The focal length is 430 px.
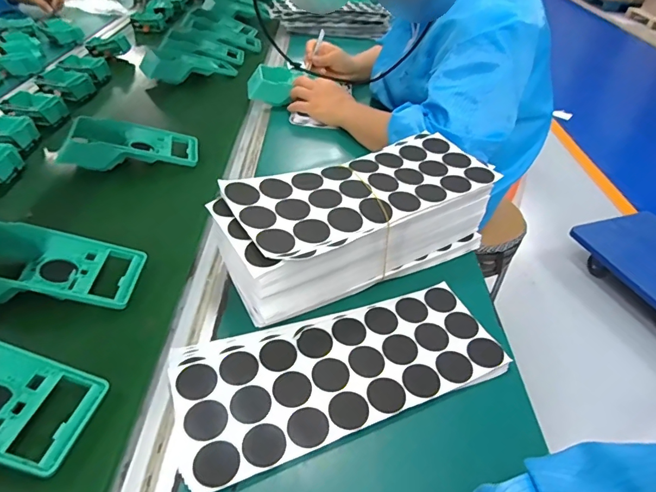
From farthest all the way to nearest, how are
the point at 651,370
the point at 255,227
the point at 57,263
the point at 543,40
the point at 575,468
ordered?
the point at 651,370, the point at 543,40, the point at 57,263, the point at 255,227, the point at 575,468

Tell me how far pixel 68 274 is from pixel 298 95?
0.504 metres

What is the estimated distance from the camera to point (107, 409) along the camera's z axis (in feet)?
1.214

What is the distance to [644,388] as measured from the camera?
1.267 metres

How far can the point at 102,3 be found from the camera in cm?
124.7

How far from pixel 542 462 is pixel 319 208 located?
10.98 inches

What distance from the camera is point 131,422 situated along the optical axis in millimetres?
366

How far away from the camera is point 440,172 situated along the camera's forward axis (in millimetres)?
503

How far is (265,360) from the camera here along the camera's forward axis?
404mm

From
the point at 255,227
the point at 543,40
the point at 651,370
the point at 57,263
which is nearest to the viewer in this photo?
the point at 255,227

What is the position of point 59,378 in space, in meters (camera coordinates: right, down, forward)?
(-0.231, 0.114, 0.378)

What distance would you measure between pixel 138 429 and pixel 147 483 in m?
0.048

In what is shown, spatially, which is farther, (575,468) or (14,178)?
(14,178)

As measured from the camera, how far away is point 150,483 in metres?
0.325

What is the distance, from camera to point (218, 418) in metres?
0.358

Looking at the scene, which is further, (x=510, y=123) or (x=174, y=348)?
(x=510, y=123)

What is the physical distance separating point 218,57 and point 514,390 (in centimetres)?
93.5

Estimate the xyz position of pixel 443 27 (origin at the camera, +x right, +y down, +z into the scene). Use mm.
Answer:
(181, -342, 669)

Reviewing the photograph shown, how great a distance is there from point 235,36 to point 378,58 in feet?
1.416

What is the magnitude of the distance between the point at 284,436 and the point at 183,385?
0.100 metres

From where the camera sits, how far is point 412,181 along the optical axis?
486 mm

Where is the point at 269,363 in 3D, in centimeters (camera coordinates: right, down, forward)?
(-5.4, 10.9, 40.2)

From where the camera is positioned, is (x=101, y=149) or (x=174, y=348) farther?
(x=101, y=149)
